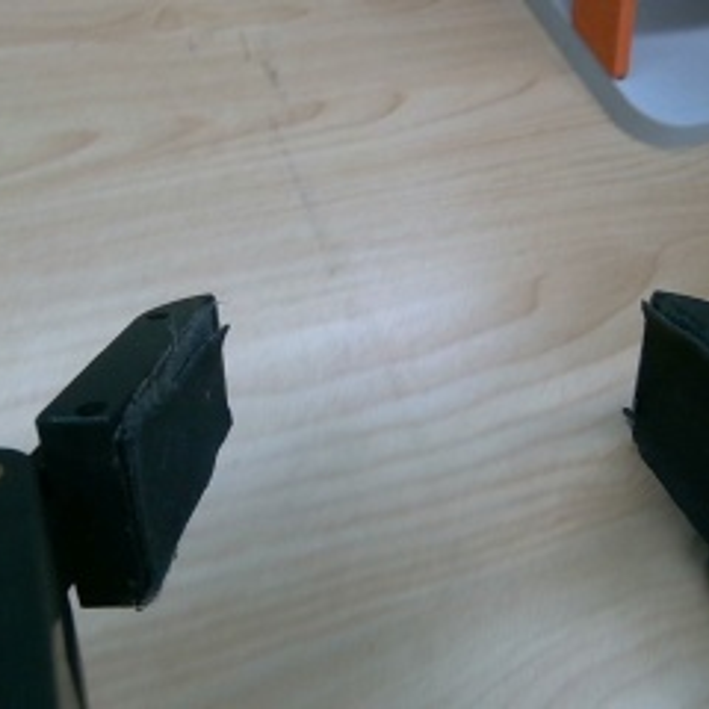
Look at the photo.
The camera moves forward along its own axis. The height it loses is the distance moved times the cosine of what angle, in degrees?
29°
